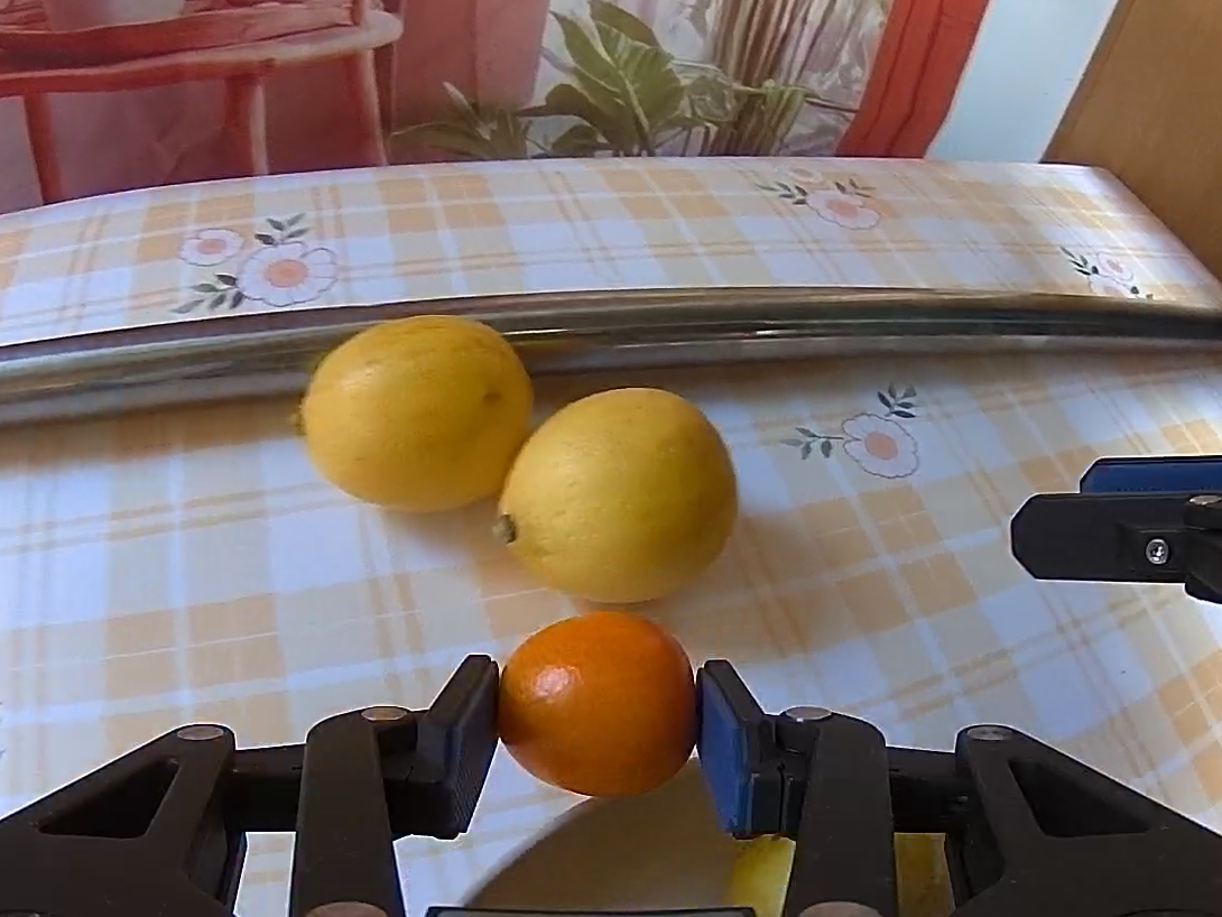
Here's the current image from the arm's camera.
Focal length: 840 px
1. Does the lemon at pixel (417,410) span more than 0.04 meters in width?
yep
2. If a person carried the long metal pole at pixel (218,360) to the orange at pixel (598,693), would they be moving it farther from the camera or closer to the camera?
closer
3. Toward which side of the frame must the long metal pole at pixel (218,360) be moved to get to the orange at pixel (598,693)? Say left or right.
right
4. Compared to the long metal pole at pixel (218,360), is the lemon at pixel (417,410) more to the left or to the right in this photo?
right
5. Does sliding the orange at pixel (598,693) across to the lemon at pixel (417,410) bring it closer to the camera or take it farther from the camera?
farther
